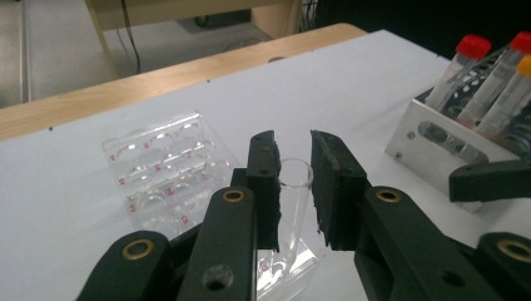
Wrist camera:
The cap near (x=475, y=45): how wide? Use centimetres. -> 2.1
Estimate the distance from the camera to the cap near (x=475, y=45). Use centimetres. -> 21.4
